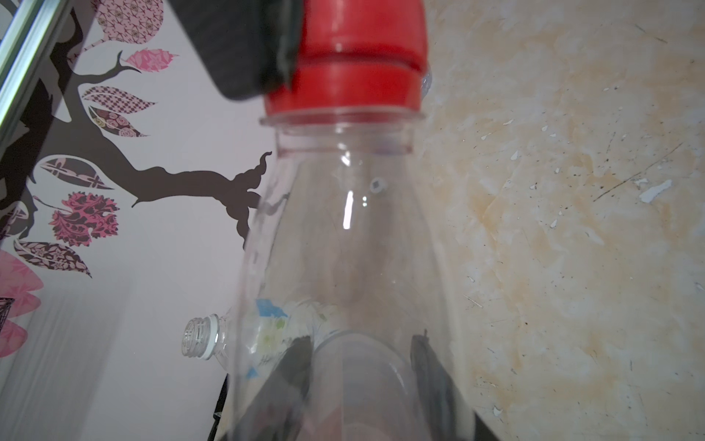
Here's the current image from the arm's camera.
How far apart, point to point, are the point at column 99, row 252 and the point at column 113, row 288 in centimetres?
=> around 6.6cm
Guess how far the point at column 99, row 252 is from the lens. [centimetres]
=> around 42.6cm
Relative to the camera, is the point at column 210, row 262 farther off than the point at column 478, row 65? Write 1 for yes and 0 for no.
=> 1
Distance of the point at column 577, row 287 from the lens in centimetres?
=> around 20.7cm
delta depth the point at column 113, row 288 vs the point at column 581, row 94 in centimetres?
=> around 19.9cm
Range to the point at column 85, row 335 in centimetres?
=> around 42.2cm
